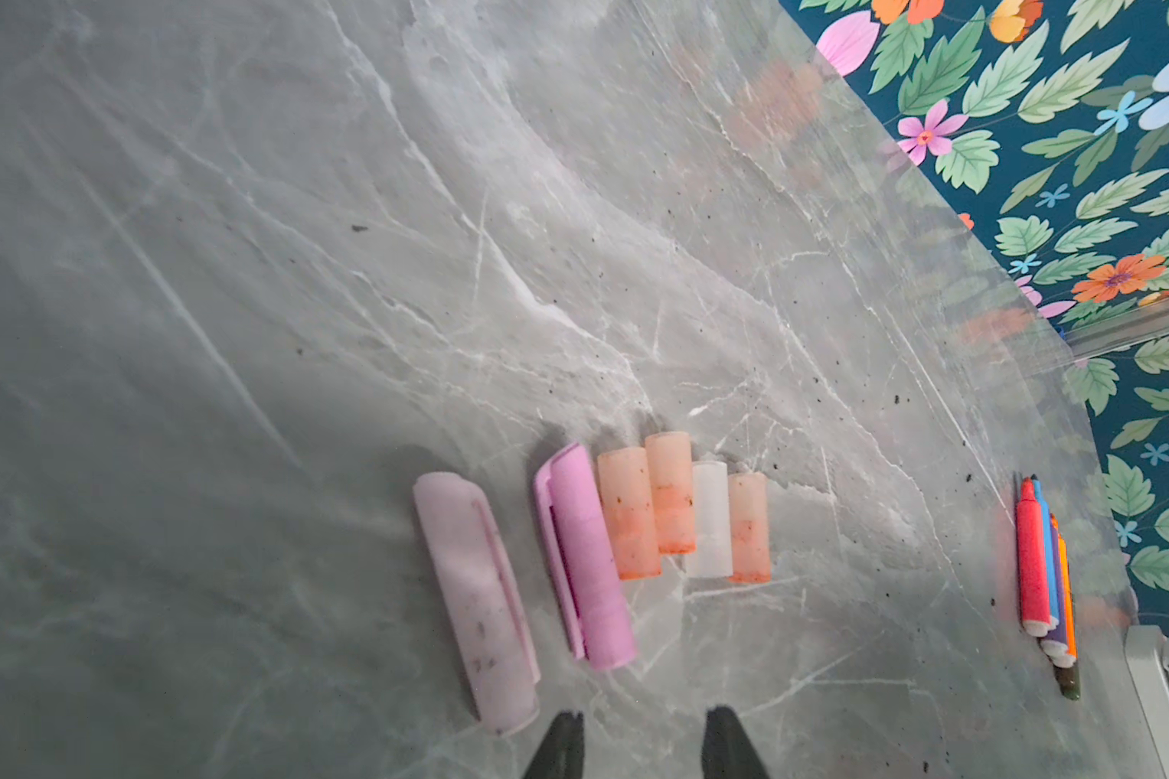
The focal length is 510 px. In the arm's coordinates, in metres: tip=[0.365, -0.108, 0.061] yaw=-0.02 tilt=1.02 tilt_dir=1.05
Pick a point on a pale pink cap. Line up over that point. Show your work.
Pale pink cap: pixel (625, 484)
Spot straight below the gripper: (537, 727)
Gap right in the image: about 0.019 m
Gap up in the image: about 0.059 m
Image right, in the arm's axes = (cos(yaw), sin(yaw)) = (cos(-0.02), sin(-0.02)) = (1.000, -0.020)
Image up, in the arm's axes = (-sin(yaw), cos(yaw)) = (0.020, 1.000)
Move = gap right * image right + gap up * image up = 0.019 * (1.000, -0.020) + 0.059 * (0.020, 1.000) = (0.020, 0.059) m
Target = tip + move = (0.365, -0.108) + (0.020, 0.059) = (0.385, -0.049) m
Distance to move = sqrt(0.020^2 + 0.059^2) = 0.062 m
Lined up already (within 0.02 m)? 0.062 >= 0.02, so no
